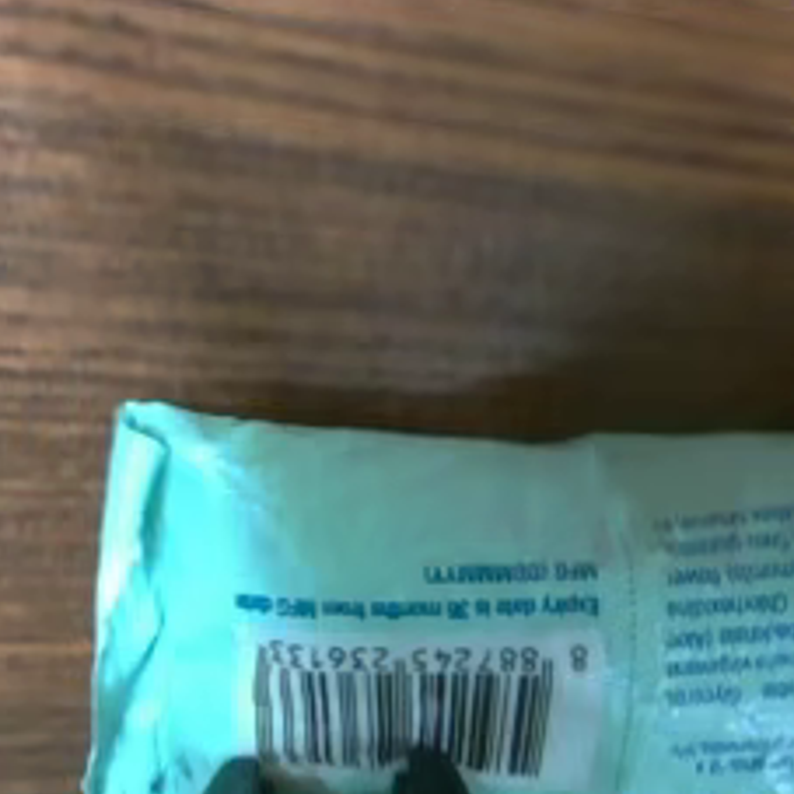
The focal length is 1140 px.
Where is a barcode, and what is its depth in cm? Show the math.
Location: (337, 715)
Edge pixels: (252, 709), (549, 719)
Size in the image = sqrt((549 - 252)**2 + (719 - 709)**2) = 297 px
Real size ~ 2.4 cm
Depth = focal length * real size / size in the image = 1140 * 2.4 / 297 = 9.2 cm
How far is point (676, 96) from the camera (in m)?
0.108
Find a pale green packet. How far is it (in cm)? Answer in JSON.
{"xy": [781, 659], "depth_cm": 9.7}
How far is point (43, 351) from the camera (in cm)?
9.4
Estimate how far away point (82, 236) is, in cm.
9.3
